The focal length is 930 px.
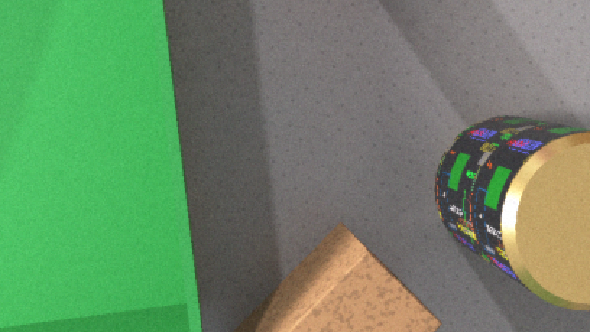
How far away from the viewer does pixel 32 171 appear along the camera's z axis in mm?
455

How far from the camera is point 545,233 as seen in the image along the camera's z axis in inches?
14.86

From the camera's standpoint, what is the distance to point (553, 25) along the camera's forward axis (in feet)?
1.578

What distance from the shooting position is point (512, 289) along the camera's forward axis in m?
0.495

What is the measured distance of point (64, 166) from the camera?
0.457 metres

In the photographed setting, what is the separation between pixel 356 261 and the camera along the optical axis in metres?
0.410

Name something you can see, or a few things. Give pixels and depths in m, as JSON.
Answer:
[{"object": "can", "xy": [558, 208], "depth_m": 0.377}]
